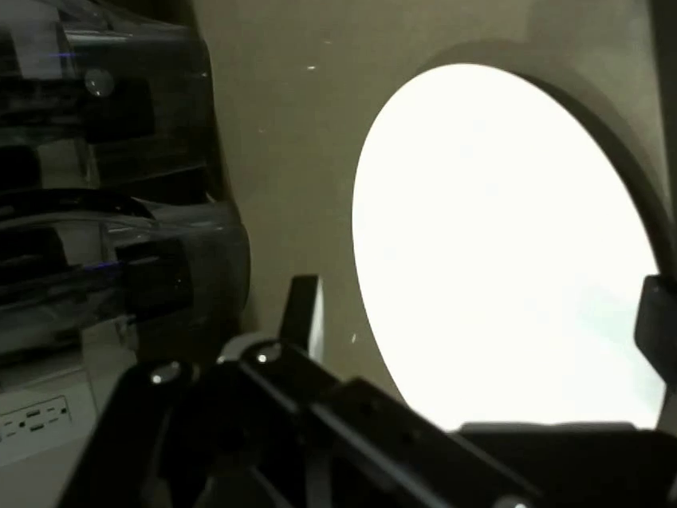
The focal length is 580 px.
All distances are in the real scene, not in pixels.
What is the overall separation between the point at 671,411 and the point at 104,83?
1.756ft

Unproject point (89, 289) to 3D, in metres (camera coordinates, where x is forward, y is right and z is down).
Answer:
(0.552, -0.227, 0.033)

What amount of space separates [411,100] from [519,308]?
11.1 centimetres

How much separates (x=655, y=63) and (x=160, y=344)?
0.642 meters

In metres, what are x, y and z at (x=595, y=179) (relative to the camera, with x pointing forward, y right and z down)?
(0.197, 0.089, -0.026)

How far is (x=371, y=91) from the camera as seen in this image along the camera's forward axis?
0.336 metres

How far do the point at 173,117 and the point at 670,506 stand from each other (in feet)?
1.946

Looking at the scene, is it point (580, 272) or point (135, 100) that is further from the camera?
point (135, 100)

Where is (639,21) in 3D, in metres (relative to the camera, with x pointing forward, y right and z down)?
(0.184, 0.098, -0.076)

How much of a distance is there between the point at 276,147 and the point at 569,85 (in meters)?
0.301

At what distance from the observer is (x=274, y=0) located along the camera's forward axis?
42.4 cm

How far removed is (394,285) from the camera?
33.0 centimetres

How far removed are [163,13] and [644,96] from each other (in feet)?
2.014

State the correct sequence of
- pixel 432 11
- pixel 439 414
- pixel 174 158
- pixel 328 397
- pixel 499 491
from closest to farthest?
1. pixel 499 491
2. pixel 328 397
3. pixel 432 11
4. pixel 439 414
5. pixel 174 158

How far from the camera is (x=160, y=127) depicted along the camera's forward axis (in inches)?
23.77

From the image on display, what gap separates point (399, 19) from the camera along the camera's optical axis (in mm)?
298

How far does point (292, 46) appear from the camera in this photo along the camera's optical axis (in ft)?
1.365

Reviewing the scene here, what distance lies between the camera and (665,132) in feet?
0.611

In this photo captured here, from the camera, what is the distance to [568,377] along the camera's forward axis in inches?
9.08

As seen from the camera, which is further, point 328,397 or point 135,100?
point 135,100

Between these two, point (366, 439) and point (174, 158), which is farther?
point (174, 158)

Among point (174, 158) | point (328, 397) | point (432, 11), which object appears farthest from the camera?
point (174, 158)

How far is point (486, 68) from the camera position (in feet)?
0.752
